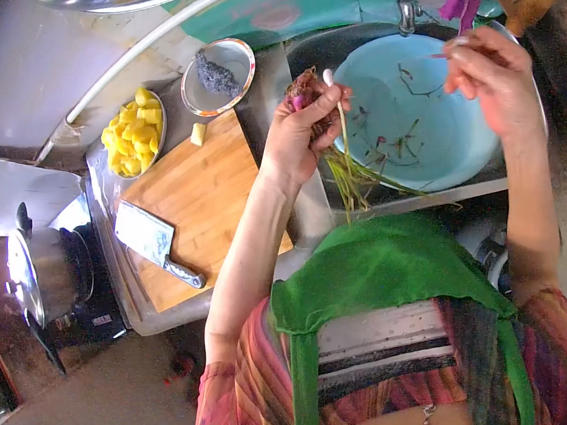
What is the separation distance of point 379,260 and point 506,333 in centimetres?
14.5

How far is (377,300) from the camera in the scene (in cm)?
20.5

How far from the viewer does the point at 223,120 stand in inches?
20.14

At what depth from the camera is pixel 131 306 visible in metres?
0.656

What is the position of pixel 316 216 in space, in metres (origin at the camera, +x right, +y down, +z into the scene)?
(0.057, 0.007, 0.493)

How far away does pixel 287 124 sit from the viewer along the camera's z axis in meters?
0.281

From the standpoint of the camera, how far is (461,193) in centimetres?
38.5

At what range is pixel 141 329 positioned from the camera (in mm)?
679

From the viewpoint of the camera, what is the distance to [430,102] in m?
0.549

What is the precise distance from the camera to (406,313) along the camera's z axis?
7.39 inches

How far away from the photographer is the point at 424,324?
17.6cm

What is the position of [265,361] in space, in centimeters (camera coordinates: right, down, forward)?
(-2.0, 11.4, 20.3)

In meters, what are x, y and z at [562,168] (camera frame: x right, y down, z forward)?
(0.629, -0.125, 0.426)
